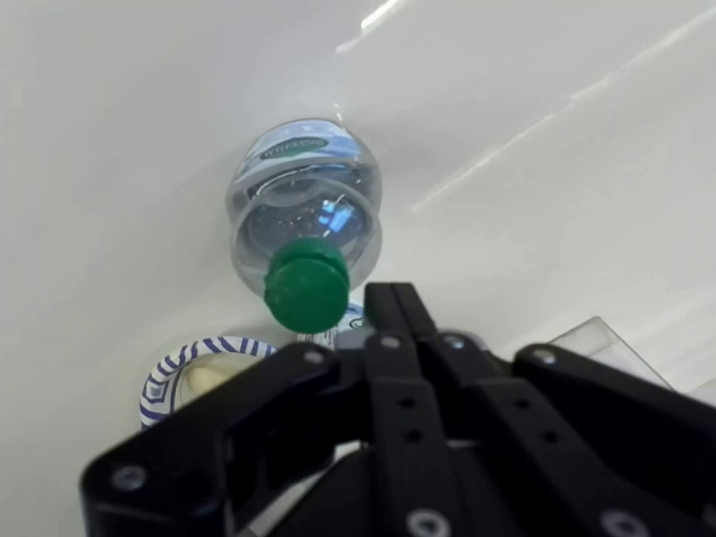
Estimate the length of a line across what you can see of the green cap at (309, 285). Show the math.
True size ≈ 2.8 cm
Edges: (265, 285), (349, 285)
Size in pixels = 349 − 265 = 84 px
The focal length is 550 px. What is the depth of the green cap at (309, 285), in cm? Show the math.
Distance = focal length × true size / size in pixels = 550 × 2.8 / 84 = 18.3 cm
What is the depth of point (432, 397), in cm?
9.9
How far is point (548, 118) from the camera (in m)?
0.39
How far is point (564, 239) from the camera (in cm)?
42.5
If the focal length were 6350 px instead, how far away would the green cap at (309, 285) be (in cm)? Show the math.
Distance = focal length × true size / size in pixels = 6350 × 2.8 / 84 = 211.7 cm
